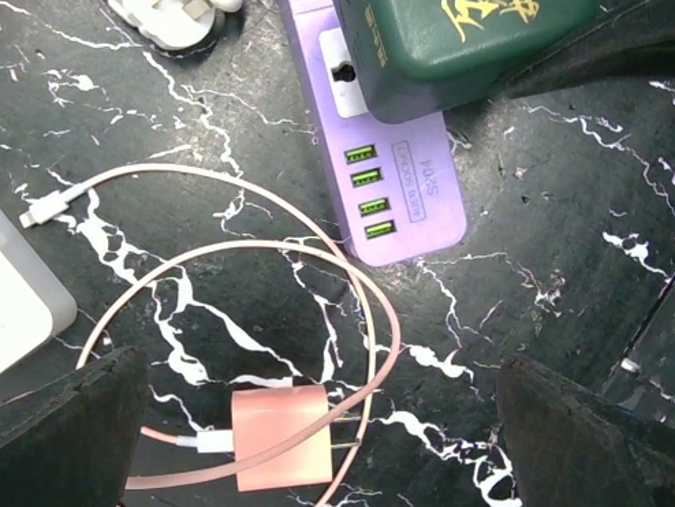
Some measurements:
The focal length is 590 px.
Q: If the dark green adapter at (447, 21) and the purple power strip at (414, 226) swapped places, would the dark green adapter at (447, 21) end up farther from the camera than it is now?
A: Yes
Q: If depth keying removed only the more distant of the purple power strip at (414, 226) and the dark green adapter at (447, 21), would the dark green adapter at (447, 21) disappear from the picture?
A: No
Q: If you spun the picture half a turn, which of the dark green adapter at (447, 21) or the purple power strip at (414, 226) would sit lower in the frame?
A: The dark green adapter
